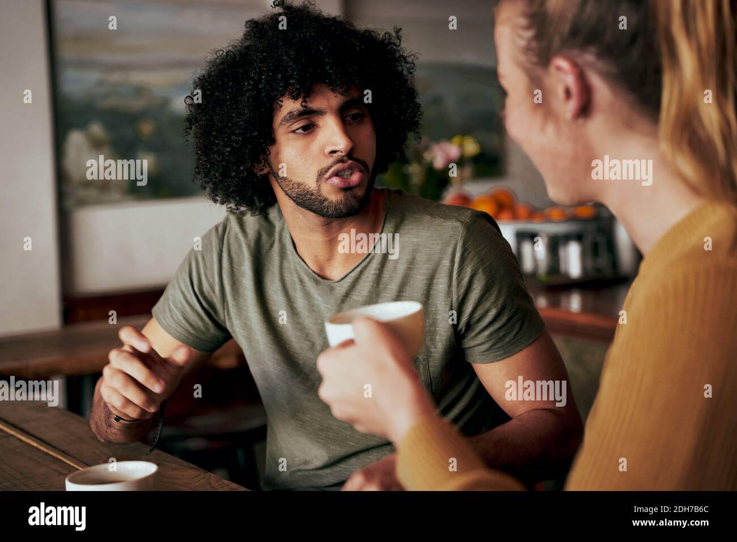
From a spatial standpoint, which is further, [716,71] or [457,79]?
[457,79]

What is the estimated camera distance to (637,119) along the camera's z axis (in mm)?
773

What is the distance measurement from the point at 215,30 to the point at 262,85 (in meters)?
2.81

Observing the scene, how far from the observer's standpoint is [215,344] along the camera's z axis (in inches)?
60.3

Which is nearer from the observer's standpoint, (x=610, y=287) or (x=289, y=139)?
(x=289, y=139)

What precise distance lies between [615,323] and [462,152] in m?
1.07

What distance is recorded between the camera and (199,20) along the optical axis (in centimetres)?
408

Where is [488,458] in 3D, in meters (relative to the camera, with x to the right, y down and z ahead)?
(0.17, 0.26, 1.14)

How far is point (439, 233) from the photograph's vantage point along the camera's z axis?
1363mm

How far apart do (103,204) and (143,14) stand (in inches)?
36.2

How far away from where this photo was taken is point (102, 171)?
3961mm

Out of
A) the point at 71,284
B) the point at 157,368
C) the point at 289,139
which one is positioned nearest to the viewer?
the point at 157,368

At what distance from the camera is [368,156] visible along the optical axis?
4.66 feet

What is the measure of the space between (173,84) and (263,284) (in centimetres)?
280

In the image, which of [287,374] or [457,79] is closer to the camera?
[287,374]

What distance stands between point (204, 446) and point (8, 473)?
0.93 metres

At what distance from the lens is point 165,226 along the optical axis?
4.07 m

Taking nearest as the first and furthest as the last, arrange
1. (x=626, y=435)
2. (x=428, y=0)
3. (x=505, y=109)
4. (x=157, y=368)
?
(x=626, y=435), (x=505, y=109), (x=157, y=368), (x=428, y=0)

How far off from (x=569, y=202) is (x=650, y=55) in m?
0.18

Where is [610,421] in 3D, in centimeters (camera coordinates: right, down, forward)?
(21, 13, 71)

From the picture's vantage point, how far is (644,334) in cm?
69

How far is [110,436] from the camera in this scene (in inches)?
53.4
